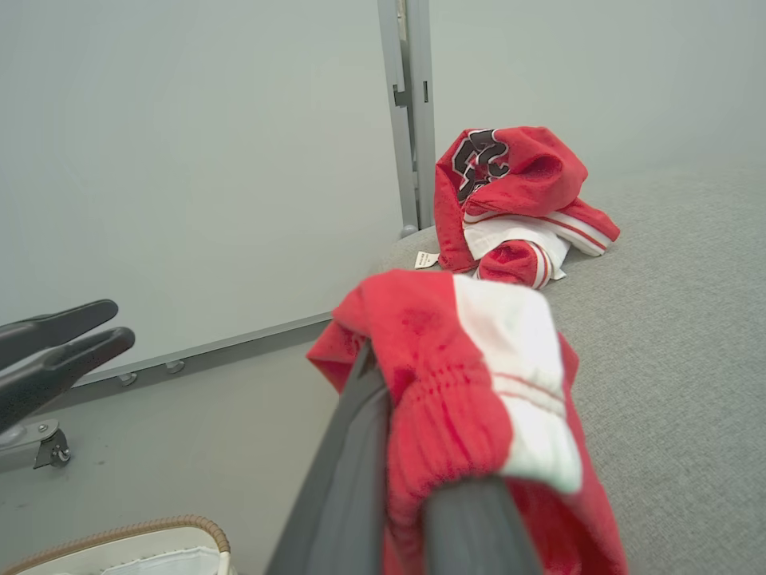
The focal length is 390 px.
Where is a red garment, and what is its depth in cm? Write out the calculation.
Position in the image: (512, 174)
Edges: (434, 212), (587, 203)
Size in pixels = √((587 − 434)² + (212 − 203)²) = 153 px
True size ≈ 14.6 cm
Distance = focal length × true size / size in pixels = 390 × 14.6 / 153 = 37.2 cm
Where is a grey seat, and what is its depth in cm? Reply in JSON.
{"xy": [728, 320], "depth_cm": 28.7}
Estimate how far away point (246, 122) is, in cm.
64.2
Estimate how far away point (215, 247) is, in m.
0.725
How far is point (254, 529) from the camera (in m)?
0.557
